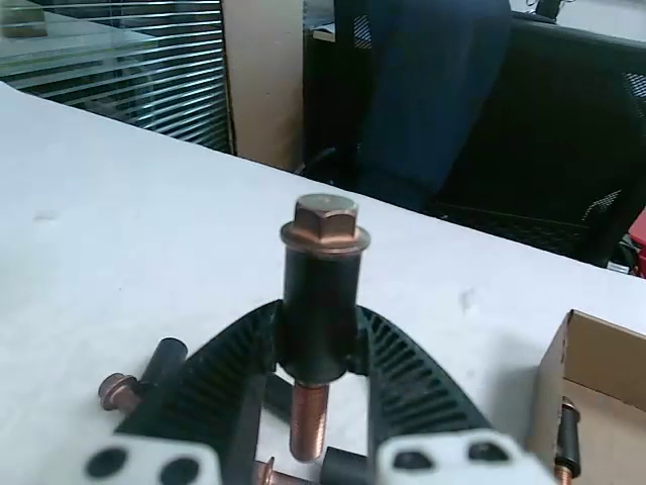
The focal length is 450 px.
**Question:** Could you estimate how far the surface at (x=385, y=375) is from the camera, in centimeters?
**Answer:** 9.7

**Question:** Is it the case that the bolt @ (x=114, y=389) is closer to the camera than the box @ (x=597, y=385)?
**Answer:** Yes

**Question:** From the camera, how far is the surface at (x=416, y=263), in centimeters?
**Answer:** 38.1

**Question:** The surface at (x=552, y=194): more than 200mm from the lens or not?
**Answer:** Yes

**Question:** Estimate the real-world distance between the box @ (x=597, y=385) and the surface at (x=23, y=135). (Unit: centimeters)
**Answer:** 57.2

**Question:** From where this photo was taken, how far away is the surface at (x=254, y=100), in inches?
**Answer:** 48.1

